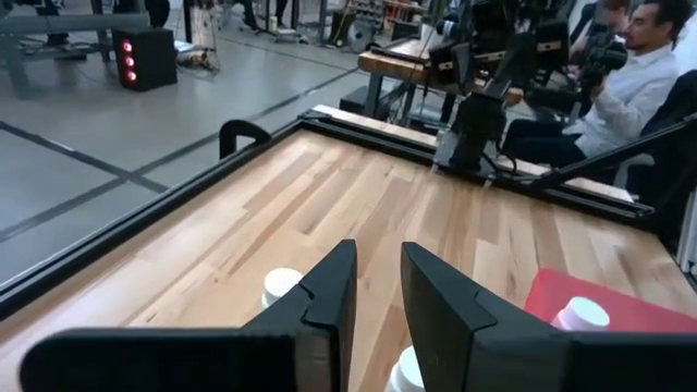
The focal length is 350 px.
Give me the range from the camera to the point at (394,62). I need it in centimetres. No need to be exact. 161
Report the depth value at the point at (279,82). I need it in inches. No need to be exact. 152
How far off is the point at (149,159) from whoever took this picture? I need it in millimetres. 2148
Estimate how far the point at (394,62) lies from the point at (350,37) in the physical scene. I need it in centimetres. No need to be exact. 384
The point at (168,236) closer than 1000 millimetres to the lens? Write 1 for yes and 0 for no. 1
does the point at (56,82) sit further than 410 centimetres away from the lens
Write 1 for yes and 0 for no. 0
